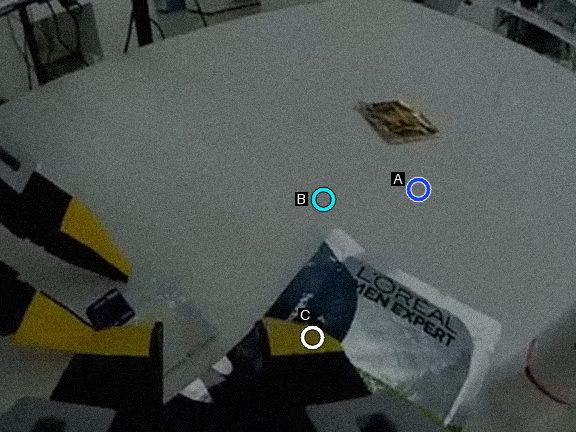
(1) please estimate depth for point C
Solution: 0.101 m
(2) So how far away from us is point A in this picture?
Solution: 0.237 m
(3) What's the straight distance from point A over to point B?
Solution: 0.075 m
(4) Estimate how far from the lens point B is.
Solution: 0.223 m
